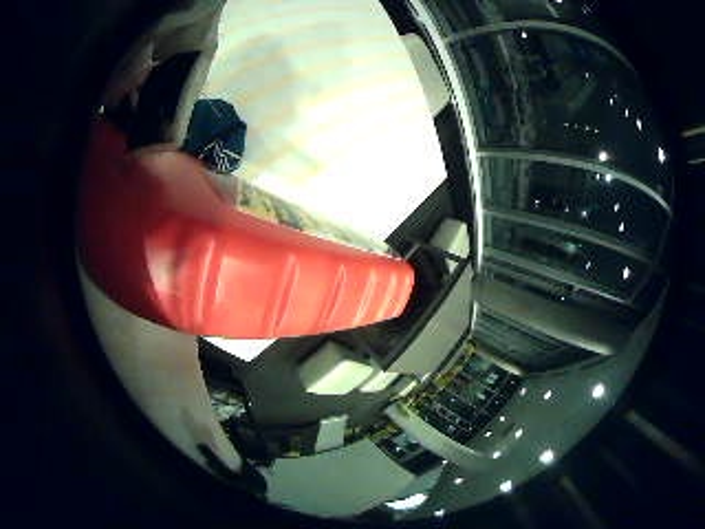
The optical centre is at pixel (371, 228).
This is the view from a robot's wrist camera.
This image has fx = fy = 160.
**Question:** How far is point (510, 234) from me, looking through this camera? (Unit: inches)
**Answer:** 124.3 inches.

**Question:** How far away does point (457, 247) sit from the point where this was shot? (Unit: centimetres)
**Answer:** 165.9 centimetres.

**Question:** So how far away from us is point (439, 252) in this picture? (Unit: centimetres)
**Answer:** 126.3 centimetres.

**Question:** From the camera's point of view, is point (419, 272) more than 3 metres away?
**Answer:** No.

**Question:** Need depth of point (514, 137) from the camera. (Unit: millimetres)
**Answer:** 2007 millimetres.

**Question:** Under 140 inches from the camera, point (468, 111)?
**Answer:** Yes.

